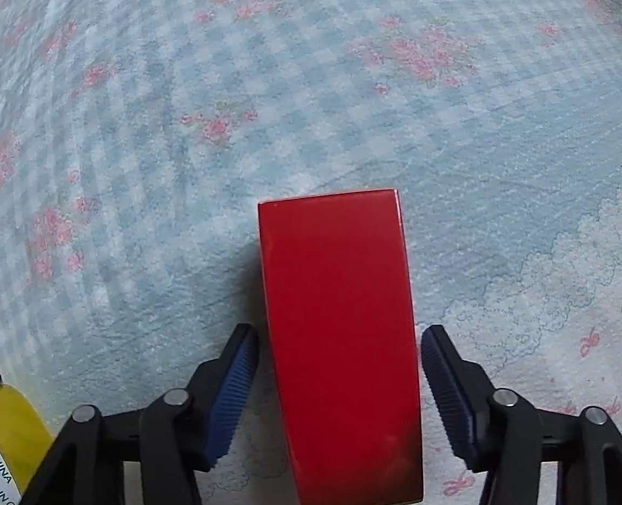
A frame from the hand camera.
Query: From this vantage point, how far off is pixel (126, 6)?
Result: I'd say 0.153 m.
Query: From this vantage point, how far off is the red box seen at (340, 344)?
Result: I'd say 0.090 m.
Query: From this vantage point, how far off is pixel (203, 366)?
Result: I'd say 0.090 m.
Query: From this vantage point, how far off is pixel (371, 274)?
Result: I'd say 0.091 m.
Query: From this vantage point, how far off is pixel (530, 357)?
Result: I'd say 0.117 m.
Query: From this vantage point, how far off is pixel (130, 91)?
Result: I'd say 0.144 m.
